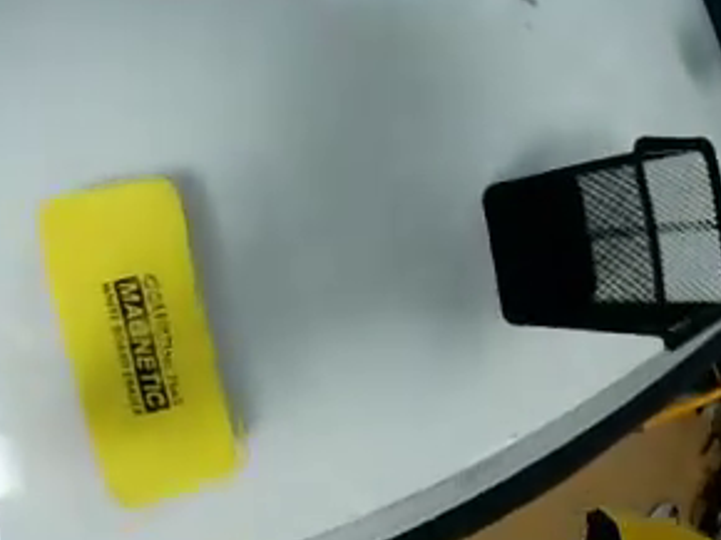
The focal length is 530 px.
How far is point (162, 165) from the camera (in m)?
0.196
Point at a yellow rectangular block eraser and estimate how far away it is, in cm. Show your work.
Location: (115, 242)
Opposite edges: (71, 358), (207, 326)
Size in pixels = √((207 − 71)² + (358 − 326)²) = 140 px
Real size ≈ 4.7 cm
Distance = focal length × real size / size in pixels = 530 × 4.7 / 140 = 17.8 cm
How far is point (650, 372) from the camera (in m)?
0.293
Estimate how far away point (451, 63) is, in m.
0.241
